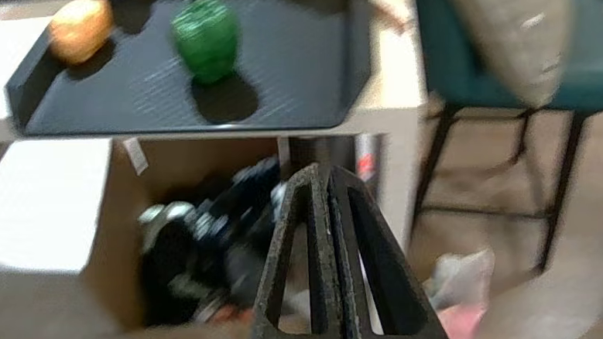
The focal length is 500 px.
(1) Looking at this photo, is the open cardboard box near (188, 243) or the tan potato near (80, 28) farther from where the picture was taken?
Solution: The open cardboard box.
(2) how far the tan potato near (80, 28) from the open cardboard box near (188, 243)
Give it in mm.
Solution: 700mm.
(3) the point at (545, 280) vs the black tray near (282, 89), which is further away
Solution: The point at (545, 280).
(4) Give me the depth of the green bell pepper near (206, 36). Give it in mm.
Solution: 531mm.
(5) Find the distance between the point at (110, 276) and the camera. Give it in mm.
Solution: 1033mm.
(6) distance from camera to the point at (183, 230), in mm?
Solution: 1226mm.
